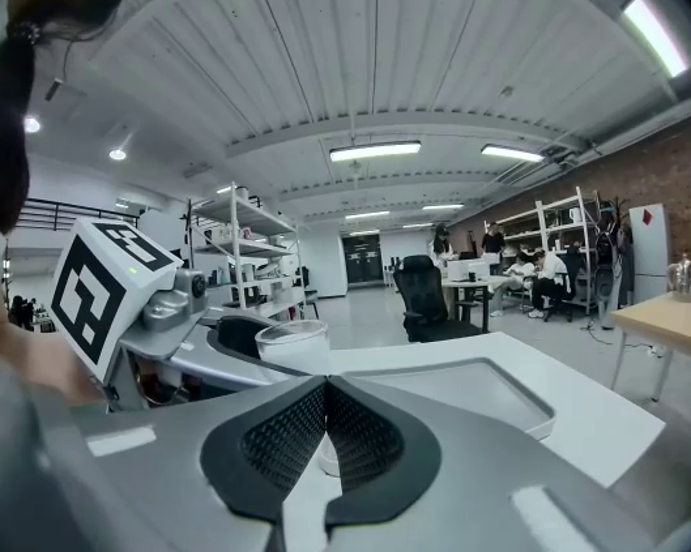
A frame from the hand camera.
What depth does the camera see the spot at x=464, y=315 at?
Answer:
1.72 m
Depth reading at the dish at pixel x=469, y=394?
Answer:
0.29 m
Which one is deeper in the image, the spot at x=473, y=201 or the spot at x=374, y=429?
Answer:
The spot at x=473, y=201
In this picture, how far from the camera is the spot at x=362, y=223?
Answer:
4.73 m
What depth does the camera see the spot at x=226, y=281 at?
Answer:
1.64 m
